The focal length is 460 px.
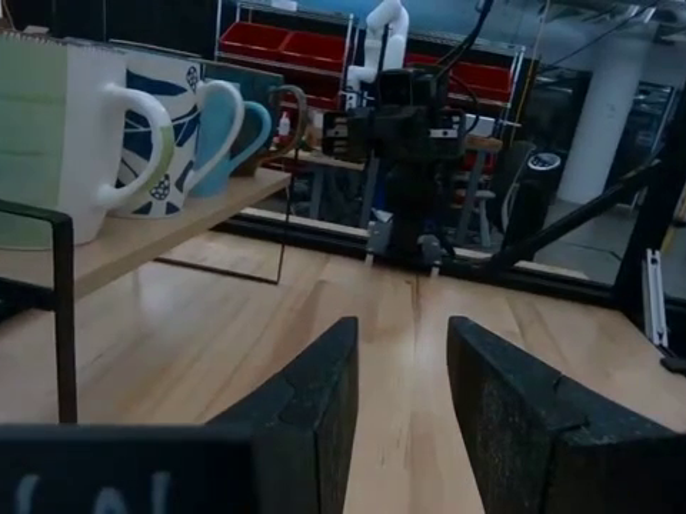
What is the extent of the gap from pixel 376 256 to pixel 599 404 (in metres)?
0.68

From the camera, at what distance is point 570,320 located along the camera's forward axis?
651 millimetres

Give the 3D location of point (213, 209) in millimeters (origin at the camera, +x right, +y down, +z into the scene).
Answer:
(-102, -38, 374)

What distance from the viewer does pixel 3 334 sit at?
1.362ft

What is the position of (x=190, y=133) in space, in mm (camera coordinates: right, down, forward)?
(-103, -84, 319)

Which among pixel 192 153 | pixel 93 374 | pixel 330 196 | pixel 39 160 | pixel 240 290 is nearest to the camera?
pixel 39 160

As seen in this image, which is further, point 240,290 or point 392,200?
point 392,200

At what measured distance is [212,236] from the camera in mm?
755

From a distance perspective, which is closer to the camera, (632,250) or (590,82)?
(632,250)

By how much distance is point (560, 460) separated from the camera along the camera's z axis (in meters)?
0.06

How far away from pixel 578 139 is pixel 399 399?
4.18m

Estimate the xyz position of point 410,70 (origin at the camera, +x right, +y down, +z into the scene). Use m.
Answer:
(0.086, -0.236, 0.581)

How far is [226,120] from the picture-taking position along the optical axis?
0.34 m

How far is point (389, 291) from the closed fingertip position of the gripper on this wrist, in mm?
540

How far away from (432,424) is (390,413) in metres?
0.04

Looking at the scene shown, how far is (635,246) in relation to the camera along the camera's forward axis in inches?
27.66

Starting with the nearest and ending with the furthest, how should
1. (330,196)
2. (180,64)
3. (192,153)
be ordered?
(180,64)
(192,153)
(330,196)

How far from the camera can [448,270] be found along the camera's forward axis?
746 millimetres

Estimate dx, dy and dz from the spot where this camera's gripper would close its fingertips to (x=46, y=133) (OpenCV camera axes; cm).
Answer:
(-15.3, -7.7, 11.2)

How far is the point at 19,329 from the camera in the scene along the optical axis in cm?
42.6

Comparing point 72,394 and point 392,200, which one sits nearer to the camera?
point 72,394

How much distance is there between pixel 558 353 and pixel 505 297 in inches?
6.40

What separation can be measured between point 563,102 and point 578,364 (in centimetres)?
398.1

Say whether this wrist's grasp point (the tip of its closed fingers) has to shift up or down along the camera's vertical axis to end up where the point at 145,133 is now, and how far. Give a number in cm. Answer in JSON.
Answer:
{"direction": "up", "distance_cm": 9.6}

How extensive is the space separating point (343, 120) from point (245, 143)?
20.1 cm

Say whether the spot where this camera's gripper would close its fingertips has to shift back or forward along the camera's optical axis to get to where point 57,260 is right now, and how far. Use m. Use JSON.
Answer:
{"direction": "forward", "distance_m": 0.099}

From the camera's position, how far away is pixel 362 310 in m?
0.58
